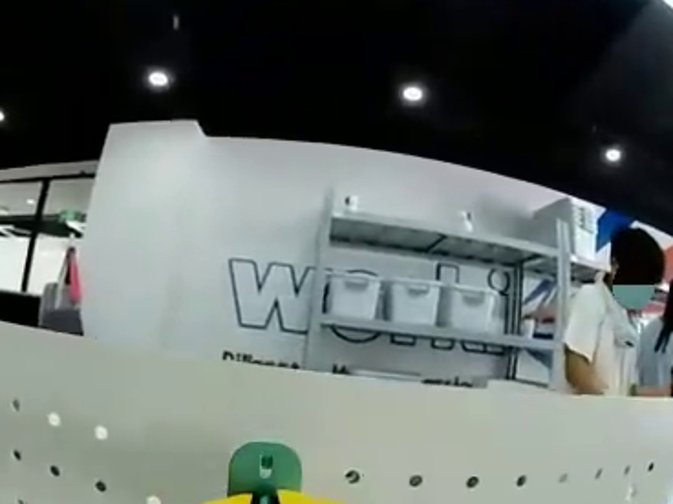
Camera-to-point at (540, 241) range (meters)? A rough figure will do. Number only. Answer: 2.7
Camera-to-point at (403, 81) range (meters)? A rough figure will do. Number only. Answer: 2.5
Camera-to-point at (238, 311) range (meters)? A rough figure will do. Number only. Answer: 2.5
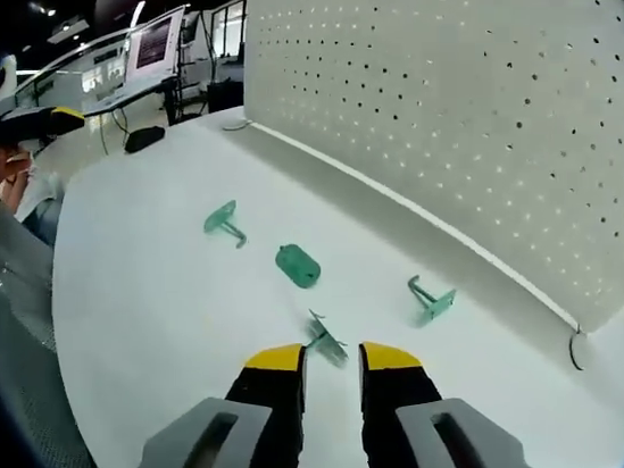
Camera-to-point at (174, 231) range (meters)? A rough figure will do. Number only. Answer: 0.2
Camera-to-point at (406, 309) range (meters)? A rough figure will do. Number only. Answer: 0.2
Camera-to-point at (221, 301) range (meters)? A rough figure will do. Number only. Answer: 0.2
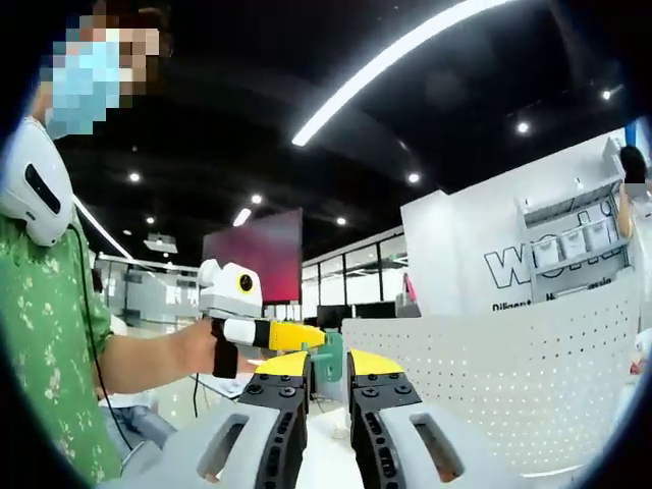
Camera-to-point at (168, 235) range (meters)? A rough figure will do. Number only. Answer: 4.0
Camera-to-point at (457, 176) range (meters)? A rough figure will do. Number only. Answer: 2.6
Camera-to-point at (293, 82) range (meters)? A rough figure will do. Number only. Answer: 1.4
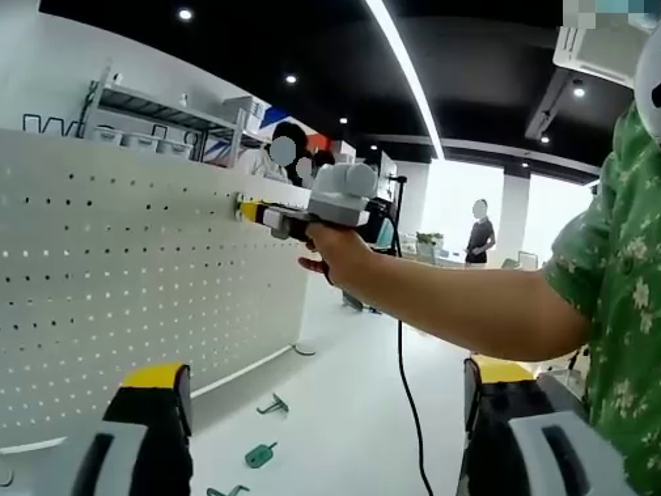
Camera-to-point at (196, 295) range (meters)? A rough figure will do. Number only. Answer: 0.4
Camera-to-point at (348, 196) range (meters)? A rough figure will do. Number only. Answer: 0.3
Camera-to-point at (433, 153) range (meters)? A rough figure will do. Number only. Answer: 5.6
